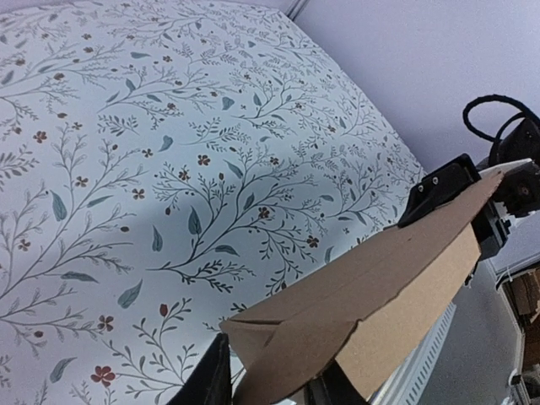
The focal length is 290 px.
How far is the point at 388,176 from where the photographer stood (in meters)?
0.541

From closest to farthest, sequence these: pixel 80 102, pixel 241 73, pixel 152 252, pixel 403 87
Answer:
pixel 152 252, pixel 80 102, pixel 241 73, pixel 403 87

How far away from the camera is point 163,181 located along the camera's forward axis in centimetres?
29.8

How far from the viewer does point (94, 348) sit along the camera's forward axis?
0.613 feet

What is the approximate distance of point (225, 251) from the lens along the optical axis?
296 millimetres

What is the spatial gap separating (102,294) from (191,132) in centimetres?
22.2

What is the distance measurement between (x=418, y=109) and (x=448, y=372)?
0.617m

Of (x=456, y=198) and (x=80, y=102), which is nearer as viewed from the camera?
(x=456, y=198)

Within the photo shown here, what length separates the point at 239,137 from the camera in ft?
1.273

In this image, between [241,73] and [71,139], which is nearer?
[71,139]

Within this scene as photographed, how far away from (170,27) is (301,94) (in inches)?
11.14

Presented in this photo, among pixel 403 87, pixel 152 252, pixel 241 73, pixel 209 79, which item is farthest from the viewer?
pixel 403 87

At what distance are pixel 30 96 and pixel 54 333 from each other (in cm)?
27.4

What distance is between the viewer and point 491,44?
18.47 inches

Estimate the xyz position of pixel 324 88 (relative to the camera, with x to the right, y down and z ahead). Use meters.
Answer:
(0.125, -0.242, 0.595)

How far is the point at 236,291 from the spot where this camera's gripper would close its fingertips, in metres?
0.192

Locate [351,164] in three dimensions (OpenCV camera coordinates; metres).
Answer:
(0.148, -0.060, 0.491)

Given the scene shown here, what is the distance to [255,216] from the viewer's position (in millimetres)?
336

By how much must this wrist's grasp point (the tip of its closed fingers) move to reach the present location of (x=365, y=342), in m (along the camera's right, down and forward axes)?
(0.042, 0.010, 0.016)

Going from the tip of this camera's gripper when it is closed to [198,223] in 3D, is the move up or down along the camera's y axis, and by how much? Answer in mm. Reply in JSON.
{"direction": "up", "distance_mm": 26}

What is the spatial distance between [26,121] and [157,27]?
300mm

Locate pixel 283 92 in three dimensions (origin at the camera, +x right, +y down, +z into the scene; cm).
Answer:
(2.9, -19.3, 50.2)

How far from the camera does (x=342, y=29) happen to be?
72.5 cm

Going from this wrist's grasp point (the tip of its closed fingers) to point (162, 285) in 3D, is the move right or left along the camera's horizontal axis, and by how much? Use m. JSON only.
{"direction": "left", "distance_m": 0.097}

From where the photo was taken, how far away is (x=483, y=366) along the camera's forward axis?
1.377ft

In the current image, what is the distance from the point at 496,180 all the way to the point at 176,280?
0.280 m
